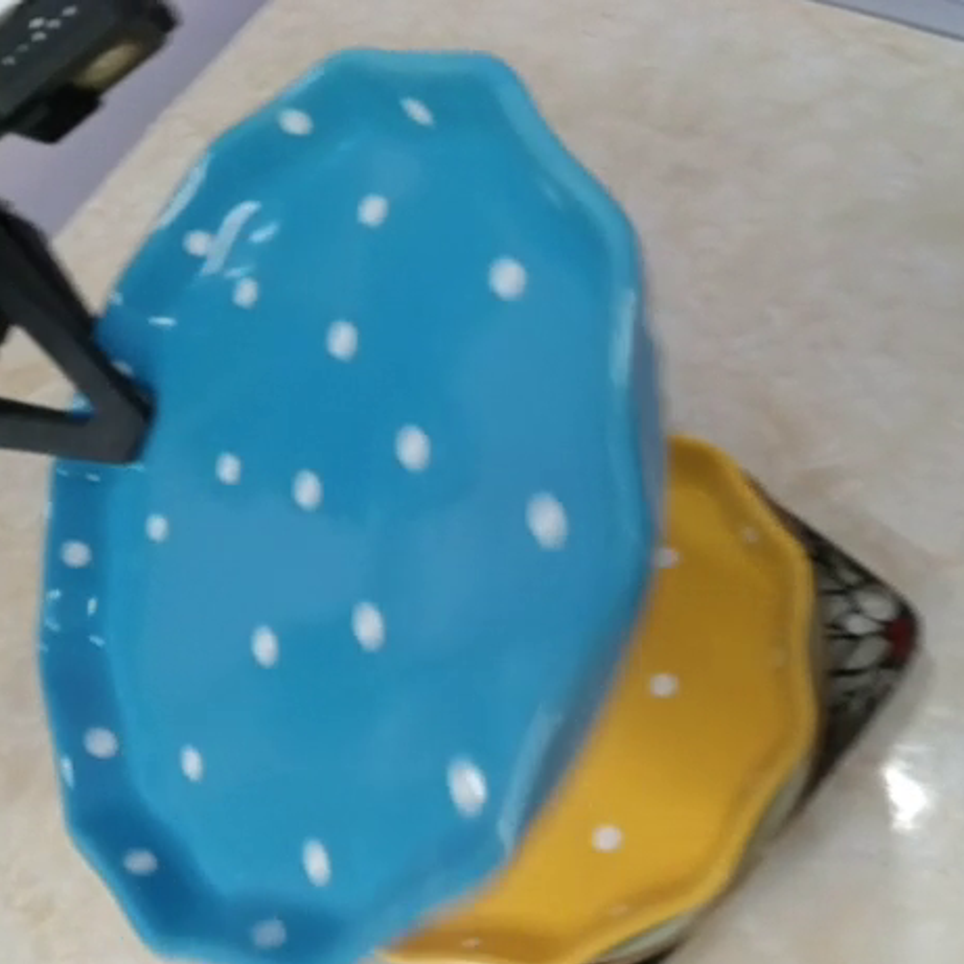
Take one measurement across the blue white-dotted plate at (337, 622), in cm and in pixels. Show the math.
Actual span ≈ 18.2 cm
Edge pixels: (214, 963), (496, 61)
Span in the image = √((496 - 214)² + (963 - 61)²) = 945 px
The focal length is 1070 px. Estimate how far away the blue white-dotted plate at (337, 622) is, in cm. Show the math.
Depth = focal length · actual span / span in the image = 1070 · 18.2 / 945 = 20.6 cm
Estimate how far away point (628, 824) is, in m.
0.312
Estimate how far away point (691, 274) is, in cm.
43.7
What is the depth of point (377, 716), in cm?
20.8
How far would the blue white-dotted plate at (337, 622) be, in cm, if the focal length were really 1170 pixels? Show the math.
Depth = focal length · actual span / span in the image = 1170 · 18.2 / 945 = 22.5 cm
